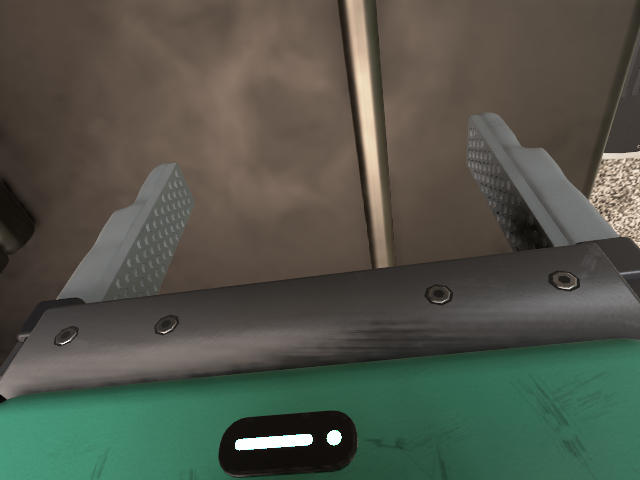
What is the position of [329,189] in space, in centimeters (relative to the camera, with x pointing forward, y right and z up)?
(30.0, 0.7, 3.7)

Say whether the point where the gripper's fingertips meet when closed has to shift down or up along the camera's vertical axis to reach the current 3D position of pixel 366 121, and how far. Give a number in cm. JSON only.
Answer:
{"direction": "up", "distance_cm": 4.1}

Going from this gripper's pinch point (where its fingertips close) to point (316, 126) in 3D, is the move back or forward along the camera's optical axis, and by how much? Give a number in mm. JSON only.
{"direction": "forward", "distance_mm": 107}

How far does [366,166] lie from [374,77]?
0.057 metres

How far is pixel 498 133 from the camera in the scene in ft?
0.441

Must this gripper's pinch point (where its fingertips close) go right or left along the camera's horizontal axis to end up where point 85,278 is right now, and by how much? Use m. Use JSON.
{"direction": "left", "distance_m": 0.065}

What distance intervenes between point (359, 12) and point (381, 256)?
0.170 meters

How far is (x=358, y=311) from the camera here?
7.2cm

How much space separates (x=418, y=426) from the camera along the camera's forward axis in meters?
0.055

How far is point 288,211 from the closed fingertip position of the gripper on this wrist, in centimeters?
15.3

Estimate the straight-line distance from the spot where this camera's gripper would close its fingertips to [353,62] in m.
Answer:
0.095

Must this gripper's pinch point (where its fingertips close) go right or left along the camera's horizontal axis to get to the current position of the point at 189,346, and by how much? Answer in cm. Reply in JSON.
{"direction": "left", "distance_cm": 2.4}

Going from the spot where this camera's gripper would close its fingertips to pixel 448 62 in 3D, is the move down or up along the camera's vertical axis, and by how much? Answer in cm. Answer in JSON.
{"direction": "up", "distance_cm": 7.4}

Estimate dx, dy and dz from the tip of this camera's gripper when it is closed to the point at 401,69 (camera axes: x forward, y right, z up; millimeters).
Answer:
(84, 48, 71)

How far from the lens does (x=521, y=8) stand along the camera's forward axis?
225 mm

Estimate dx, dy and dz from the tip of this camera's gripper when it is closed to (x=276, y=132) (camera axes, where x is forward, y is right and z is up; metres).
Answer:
(0.110, -0.029, 0.040)

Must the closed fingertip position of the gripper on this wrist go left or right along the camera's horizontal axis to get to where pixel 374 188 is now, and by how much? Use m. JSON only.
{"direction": "right", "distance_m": 0.036}

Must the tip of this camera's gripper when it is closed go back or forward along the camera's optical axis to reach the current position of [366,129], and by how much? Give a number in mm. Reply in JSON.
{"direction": "forward", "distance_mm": 89}

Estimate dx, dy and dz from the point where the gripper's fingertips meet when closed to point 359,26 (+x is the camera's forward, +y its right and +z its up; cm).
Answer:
(5.3, 2.0, 8.1)
